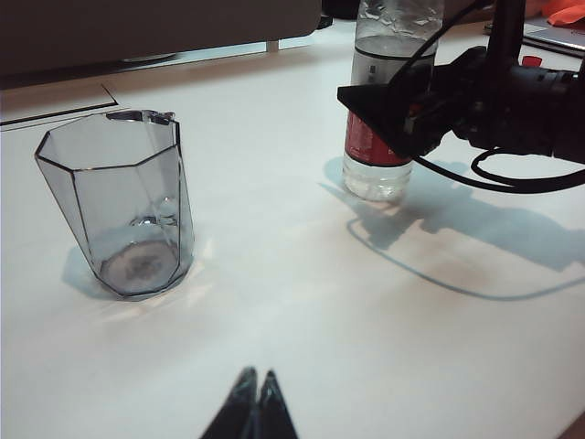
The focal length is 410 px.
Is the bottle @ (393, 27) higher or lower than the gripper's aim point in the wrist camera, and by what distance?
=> 5.6 cm up.
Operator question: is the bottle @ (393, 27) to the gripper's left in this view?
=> No.
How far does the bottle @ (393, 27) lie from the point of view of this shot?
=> 29.4 cm.
